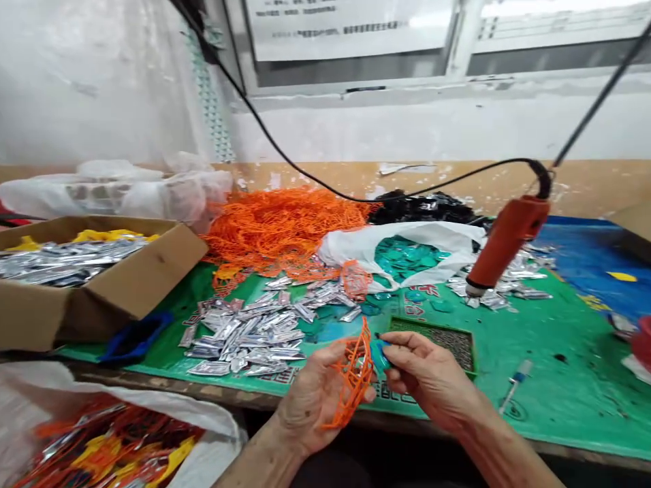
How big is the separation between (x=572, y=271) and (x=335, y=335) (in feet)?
2.184

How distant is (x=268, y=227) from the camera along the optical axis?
0.707 metres

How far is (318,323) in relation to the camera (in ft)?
1.394

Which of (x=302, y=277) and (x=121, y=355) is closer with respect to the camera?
(x=121, y=355)

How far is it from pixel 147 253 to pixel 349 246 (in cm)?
42.2

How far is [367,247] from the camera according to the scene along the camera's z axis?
541 mm

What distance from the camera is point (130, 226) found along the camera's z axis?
23.67 inches

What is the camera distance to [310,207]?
2.581ft

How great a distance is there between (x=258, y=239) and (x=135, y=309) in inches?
14.38

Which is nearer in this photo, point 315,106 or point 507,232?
point 507,232

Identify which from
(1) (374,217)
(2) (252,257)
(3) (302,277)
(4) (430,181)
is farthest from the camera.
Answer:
(4) (430,181)

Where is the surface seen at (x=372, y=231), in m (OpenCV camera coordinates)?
(0.129, -0.045, 0.580)

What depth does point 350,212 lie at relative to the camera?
699mm

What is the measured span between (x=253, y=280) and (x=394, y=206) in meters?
0.593

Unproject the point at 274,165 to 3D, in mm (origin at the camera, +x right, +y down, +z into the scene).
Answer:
(-223, -459, 973)

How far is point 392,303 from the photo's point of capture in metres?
0.462

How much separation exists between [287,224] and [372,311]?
45.7 cm

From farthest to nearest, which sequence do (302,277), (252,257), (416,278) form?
(252,257) > (302,277) > (416,278)

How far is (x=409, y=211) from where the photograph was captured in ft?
2.514

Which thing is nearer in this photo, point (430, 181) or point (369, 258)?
point (369, 258)

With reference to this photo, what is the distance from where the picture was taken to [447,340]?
348 mm

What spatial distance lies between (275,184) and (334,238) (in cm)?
58.3

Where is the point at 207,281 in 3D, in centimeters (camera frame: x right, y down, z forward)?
(-30.7, 13.2, 58.9)
